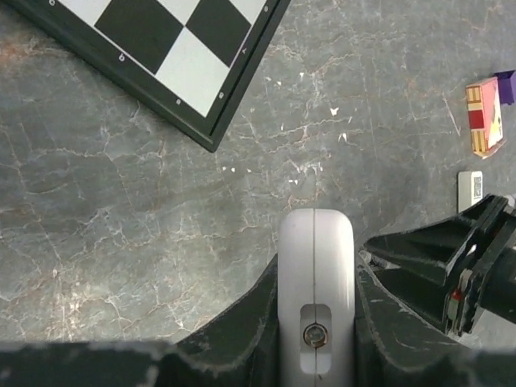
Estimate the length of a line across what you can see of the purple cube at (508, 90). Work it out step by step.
Physical span ≈ 4.7 cm
Endpoints: (505, 71), (511, 104)
Apparent span = √((511 - 505)² + (104 - 71)²) = 34 px
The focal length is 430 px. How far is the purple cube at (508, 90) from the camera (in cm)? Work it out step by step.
Depth = focal length · physical span / apparent span = 430 · 4.7 / 34 = 59.4 cm
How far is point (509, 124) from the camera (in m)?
0.713
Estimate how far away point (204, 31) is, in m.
0.248
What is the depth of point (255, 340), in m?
0.077
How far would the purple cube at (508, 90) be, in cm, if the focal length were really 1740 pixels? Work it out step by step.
Depth = focal length · physical span / apparent span = 1740 · 4.7 / 34 = 240.5 cm
